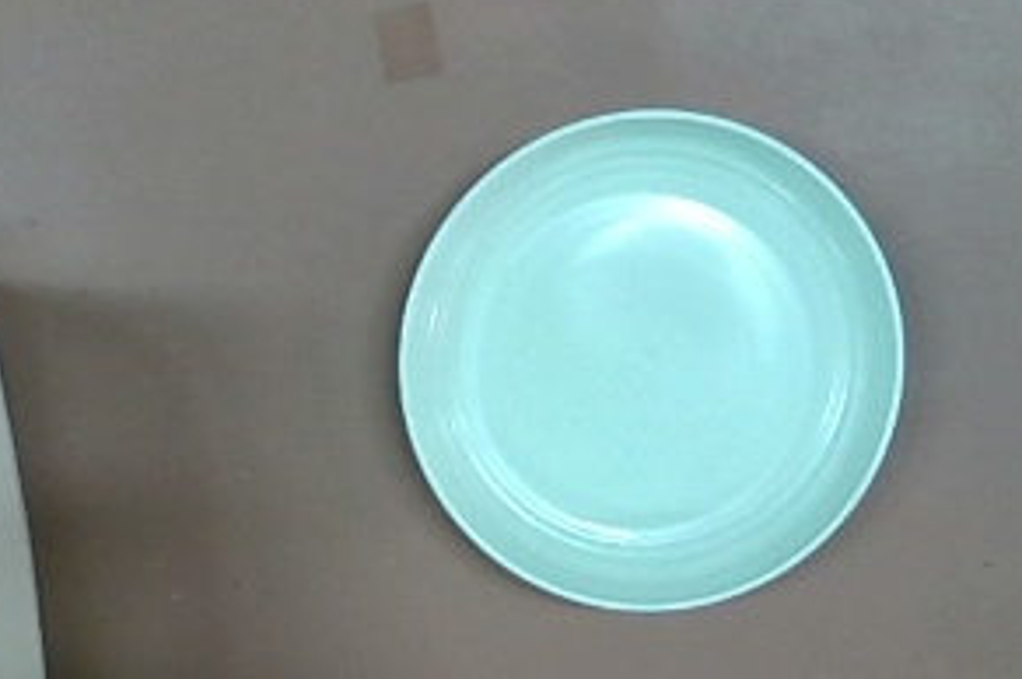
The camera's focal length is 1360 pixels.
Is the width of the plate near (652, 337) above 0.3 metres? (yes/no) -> no
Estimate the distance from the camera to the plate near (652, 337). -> ~0.551 metres
